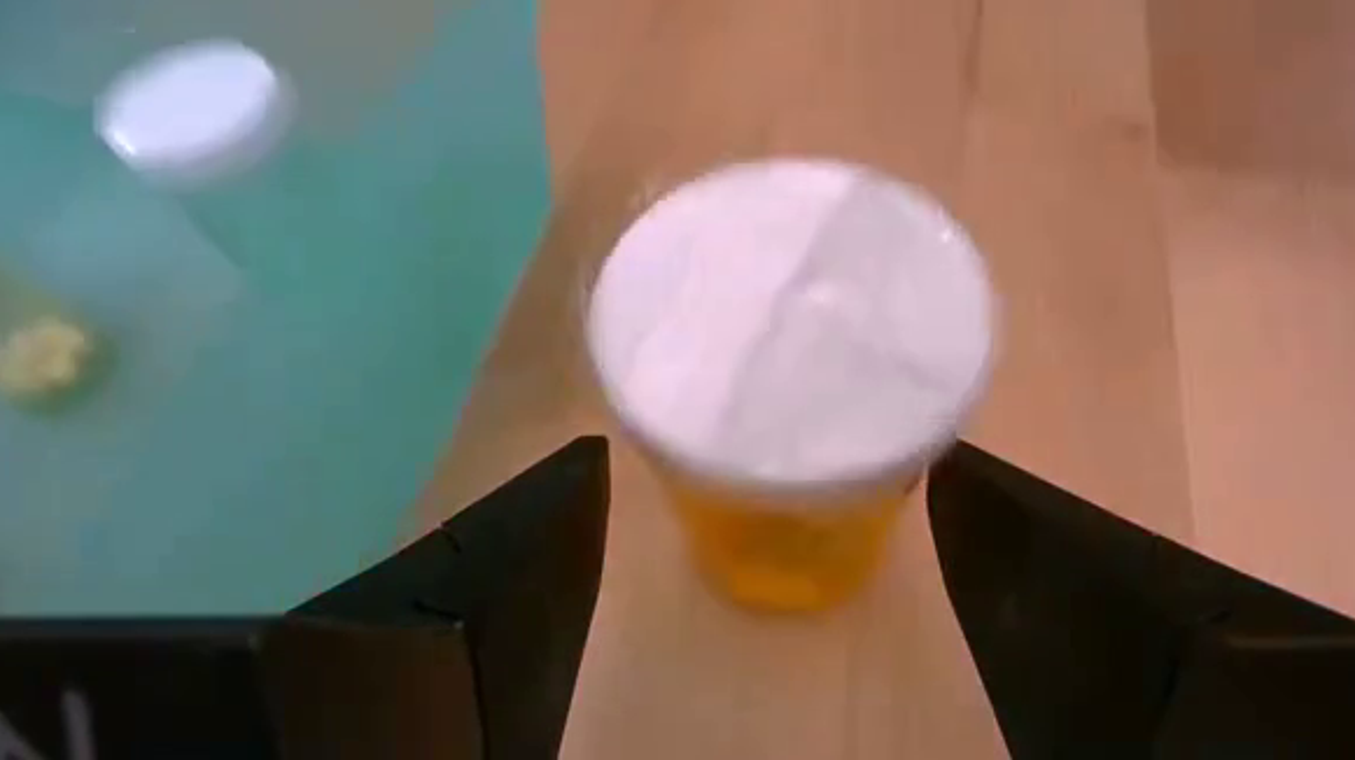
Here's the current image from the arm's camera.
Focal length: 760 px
What does the white cap at (791, 318) measure across? Roughly is fine. Reply in plain English.

Maybe 5 cm.

Let me check the distance from the teal bin at (199, 493) to the white cap at (791, 318). Roughly is fine. Reply in plain English.

About 13 cm.

which one is more distant the white cap at (791, 318) or the teal bin
Reply in plain English.

The more distant is the teal bin.

